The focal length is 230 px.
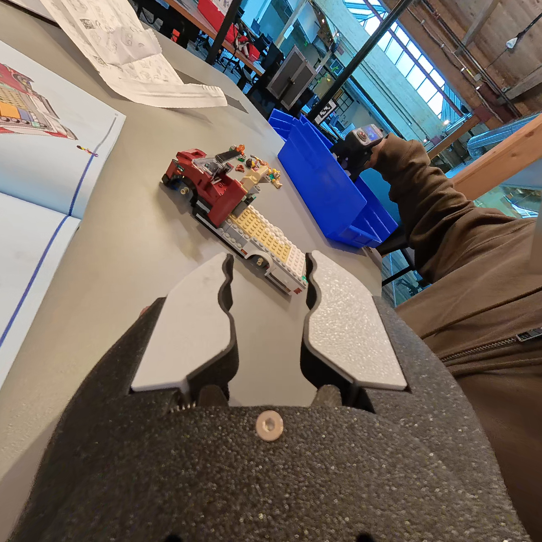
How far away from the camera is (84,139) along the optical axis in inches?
6.22

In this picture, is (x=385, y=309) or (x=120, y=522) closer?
(x=120, y=522)

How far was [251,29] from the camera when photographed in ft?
15.507

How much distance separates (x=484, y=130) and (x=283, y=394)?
23.011ft

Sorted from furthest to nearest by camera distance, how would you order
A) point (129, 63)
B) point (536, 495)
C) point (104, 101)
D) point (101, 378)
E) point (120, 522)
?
point (129, 63)
point (104, 101)
point (536, 495)
point (101, 378)
point (120, 522)

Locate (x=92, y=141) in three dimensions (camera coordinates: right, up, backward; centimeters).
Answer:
(-13.0, 9.4, -16.6)

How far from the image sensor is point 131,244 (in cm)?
16.7

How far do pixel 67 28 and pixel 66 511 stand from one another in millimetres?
411

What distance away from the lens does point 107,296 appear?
0.450 feet

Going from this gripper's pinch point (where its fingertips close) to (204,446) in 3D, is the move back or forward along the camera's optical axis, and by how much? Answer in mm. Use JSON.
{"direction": "back", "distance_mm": 98}

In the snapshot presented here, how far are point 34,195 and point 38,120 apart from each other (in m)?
0.051

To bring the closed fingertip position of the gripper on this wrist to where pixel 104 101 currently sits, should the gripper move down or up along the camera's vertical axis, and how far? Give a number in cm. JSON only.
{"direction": "up", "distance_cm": 17.0}

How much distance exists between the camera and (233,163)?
372 mm

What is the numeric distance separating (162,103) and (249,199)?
0.216 meters

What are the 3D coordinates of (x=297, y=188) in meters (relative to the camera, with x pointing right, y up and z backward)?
(0.062, 0.189, -0.520)

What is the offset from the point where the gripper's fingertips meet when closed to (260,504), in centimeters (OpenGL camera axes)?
(-0.1, -5.0, 10.5)

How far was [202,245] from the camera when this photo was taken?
0.216m

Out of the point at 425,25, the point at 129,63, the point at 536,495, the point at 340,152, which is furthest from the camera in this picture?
the point at 425,25

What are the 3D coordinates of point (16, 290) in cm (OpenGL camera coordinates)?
(-11.5, -0.9, -10.2)

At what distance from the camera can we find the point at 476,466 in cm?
4.7

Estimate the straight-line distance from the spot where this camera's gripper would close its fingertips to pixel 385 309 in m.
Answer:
0.077

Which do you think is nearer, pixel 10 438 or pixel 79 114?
pixel 10 438

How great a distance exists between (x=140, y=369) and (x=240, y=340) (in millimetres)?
122

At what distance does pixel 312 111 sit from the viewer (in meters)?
1.472

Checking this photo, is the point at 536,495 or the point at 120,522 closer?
the point at 120,522

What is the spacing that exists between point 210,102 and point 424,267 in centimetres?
56.6

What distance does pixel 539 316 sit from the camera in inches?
9.57
